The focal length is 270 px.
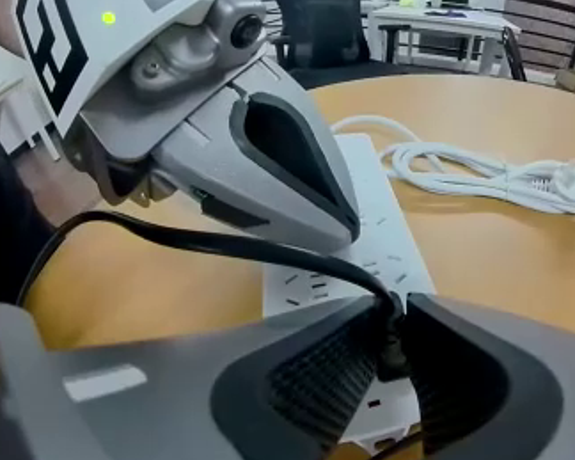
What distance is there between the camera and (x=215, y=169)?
0.378 ft

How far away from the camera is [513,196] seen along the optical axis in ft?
0.539

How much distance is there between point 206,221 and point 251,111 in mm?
142

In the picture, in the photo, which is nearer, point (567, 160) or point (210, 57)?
point (210, 57)

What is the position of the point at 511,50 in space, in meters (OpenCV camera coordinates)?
(0.738, -0.612, 0.564)

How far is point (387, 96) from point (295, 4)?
4.281 ft

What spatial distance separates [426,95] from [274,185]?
0.352m

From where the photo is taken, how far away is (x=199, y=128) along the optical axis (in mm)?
115

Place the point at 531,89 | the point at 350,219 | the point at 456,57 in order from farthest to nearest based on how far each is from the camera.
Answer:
the point at 456,57 > the point at 531,89 > the point at 350,219

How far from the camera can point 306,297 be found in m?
0.163

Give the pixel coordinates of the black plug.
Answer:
[393, 356]

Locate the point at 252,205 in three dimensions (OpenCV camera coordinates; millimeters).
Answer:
(-15, -10, 123)

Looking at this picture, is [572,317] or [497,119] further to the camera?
[497,119]

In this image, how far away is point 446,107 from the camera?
303mm

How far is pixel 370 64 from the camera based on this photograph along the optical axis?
1197 millimetres

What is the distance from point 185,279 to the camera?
0.725ft

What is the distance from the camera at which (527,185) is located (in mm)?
164

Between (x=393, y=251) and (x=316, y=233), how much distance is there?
0.054 meters
